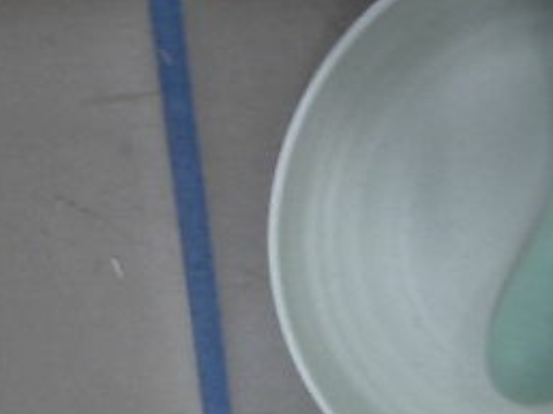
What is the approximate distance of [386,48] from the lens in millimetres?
328

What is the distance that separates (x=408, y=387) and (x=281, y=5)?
0.457 feet

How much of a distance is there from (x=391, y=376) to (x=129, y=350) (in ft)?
0.31

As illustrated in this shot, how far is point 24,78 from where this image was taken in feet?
1.14

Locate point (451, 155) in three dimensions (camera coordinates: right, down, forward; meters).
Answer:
(0.058, -0.018, 0.335)

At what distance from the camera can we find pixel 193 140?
0.34 meters

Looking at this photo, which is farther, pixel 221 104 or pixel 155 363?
pixel 155 363

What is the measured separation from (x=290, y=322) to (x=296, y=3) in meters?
0.10

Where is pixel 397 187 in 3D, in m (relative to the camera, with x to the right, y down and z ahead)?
(0.041, -0.007, 0.340)

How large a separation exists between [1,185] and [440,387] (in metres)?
0.17

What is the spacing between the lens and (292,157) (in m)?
0.33

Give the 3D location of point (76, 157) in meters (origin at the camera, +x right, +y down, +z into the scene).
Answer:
(-0.066, -0.016, 0.351)

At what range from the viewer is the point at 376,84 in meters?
0.33

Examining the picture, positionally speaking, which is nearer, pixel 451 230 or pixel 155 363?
pixel 451 230

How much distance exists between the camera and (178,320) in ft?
1.19

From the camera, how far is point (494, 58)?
1.070 ft

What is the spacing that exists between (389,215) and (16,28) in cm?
13.3

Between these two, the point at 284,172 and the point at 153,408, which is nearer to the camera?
the point at 284,172

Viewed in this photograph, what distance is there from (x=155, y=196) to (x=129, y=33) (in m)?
0.05

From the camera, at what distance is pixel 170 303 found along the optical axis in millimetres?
361

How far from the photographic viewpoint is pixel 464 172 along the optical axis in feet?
1.10
